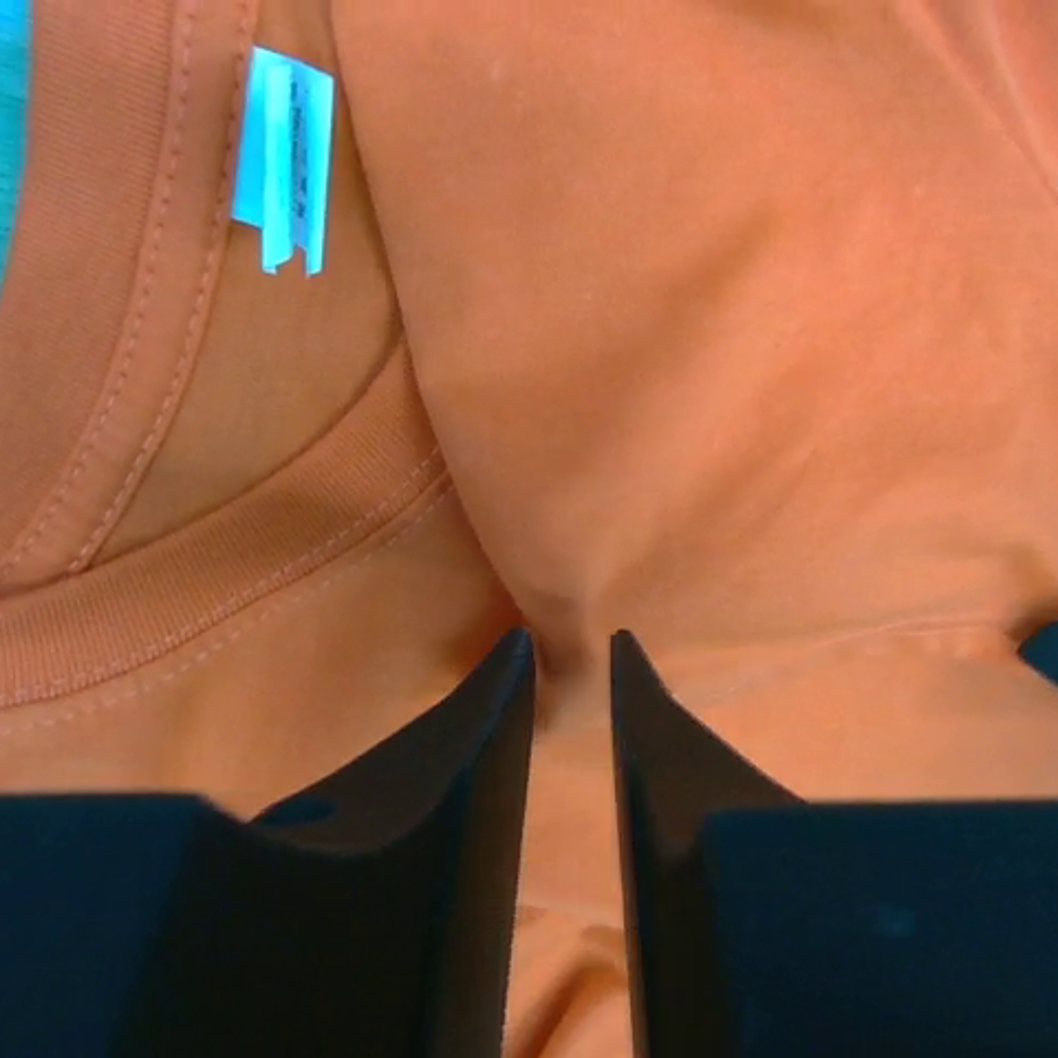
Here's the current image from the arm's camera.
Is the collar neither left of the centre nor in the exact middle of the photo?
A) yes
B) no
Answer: B
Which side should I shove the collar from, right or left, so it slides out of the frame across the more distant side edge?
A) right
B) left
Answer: B
